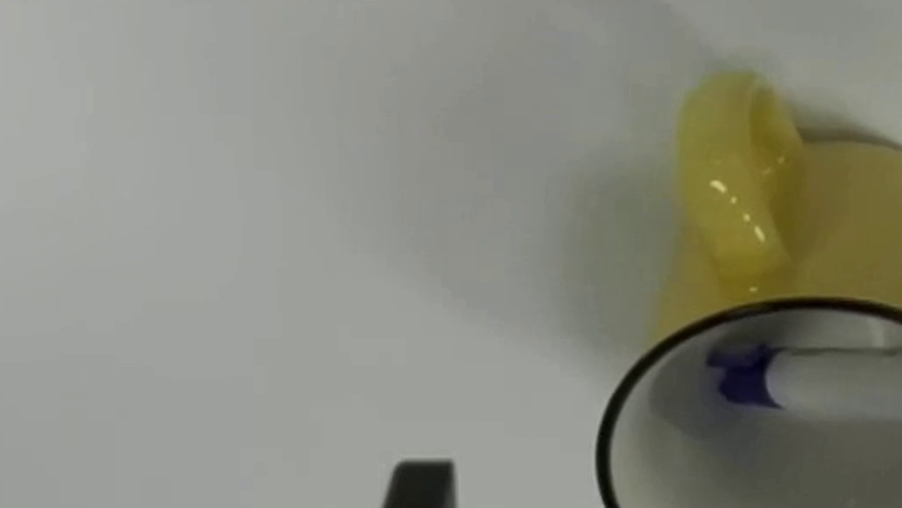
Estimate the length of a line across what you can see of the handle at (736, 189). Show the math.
True size ≈ 4.7 cm
Opposite edges: (730, 288), (745, 71)
Size in pixels = √((745 - 730)² + (288 - 71)²) = 218 px
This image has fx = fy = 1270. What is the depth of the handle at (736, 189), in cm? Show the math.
Depth = focal length · true size / size in pixels = 1270 · 4.7 / 218 = 27.4 cm
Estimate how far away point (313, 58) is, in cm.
33.5
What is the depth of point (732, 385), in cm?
34.3
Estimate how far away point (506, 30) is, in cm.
31.9
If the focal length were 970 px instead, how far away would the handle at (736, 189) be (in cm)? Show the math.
Depth = focal length · true size / size in pixels = 970 · 4.7 / 218 = 20.9 cm
